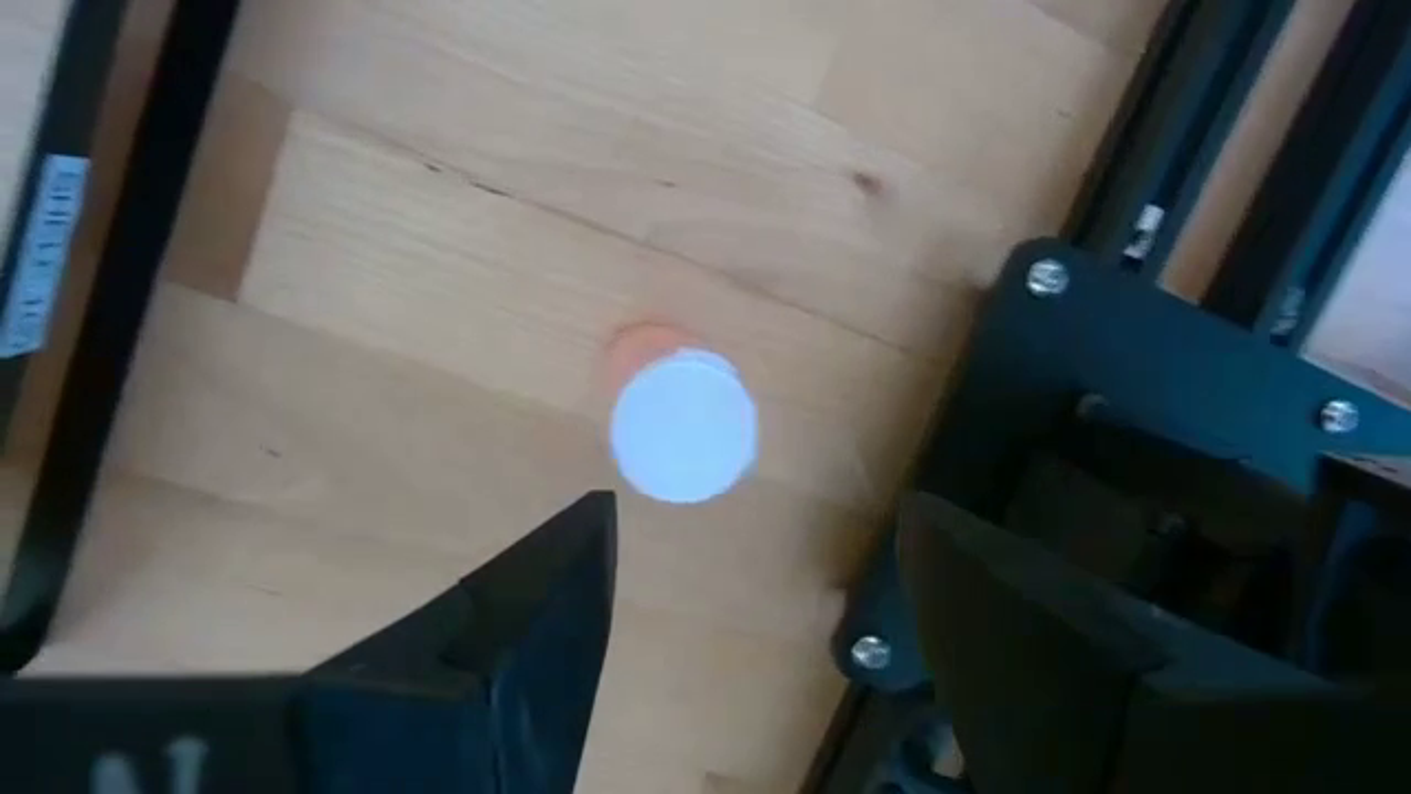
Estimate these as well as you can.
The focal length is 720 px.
How broad is the white cap? Roughly is fine.
=> 0.03 metres.
What is the depth value of the white cap? Roughly is fine.
=> 0.13 metres.
